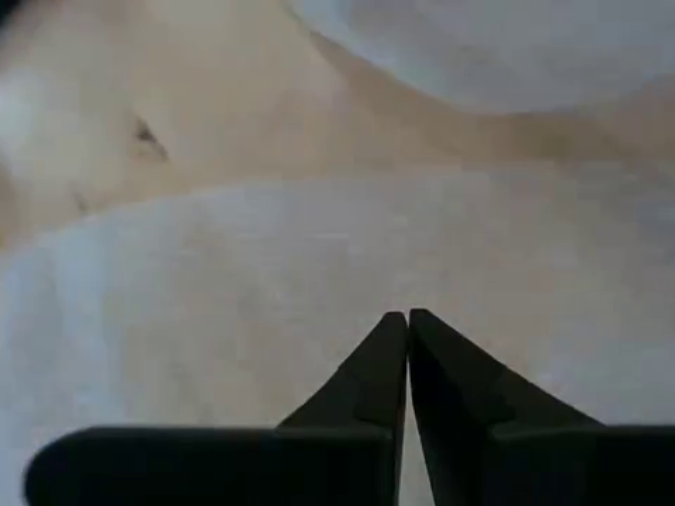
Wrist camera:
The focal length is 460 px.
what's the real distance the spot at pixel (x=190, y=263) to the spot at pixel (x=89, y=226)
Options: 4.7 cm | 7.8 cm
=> 7.8 cm
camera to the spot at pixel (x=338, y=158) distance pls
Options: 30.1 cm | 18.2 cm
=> 18.2 cm
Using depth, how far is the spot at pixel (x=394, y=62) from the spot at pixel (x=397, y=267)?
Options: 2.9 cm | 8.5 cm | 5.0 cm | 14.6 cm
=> 8.5 cm
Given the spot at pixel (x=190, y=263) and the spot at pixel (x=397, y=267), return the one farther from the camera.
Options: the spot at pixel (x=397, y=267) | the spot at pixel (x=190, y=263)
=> the spot at pixel (x=190, y=263)
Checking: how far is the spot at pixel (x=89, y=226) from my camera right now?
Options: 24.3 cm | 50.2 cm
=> 24.3 cm
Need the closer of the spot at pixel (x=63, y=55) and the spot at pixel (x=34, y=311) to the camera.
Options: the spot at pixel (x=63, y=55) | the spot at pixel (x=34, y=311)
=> the spot at pixel (x=34, y=311)
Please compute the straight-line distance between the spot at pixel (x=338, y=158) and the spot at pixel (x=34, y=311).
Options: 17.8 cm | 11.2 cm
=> 17.8 cm
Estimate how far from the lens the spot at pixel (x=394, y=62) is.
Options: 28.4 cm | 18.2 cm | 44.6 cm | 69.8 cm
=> 18.2 cm
